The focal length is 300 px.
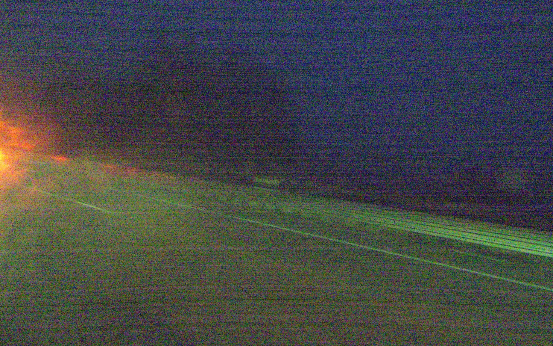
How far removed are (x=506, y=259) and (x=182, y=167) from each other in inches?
827

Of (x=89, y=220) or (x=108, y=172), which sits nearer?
(x=89, y=220)

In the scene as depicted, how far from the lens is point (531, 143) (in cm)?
169

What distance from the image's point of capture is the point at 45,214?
694 cm

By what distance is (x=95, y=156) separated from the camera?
3264cm

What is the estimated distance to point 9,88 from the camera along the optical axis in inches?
814

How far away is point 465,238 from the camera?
33.3 feet

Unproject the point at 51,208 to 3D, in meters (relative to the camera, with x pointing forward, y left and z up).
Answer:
(7.97, 6.15, -0.93)

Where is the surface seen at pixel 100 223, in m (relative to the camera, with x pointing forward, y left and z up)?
(6.84, 4.11, -1.15)

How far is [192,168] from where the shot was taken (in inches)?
936

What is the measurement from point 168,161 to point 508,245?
75.2ft

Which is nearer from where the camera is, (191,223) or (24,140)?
(191,223)

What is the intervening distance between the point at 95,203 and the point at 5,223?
12.3ft

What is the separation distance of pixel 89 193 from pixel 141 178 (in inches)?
285

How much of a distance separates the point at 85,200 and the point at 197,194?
9.03 m

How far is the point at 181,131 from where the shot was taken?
53.6 m

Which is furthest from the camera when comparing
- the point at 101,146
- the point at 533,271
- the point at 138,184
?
the point at 101,146

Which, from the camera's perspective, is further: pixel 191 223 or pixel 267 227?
pixel 267 227

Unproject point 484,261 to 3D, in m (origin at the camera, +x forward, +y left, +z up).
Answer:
(9.80, -6.89, -2.85)

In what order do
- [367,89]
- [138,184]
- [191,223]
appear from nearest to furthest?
1. [367,89]
2. [191,223]
3. [138,184]

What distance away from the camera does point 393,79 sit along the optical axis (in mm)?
1179

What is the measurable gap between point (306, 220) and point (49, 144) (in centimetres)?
3988

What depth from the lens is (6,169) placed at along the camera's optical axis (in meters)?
20.8
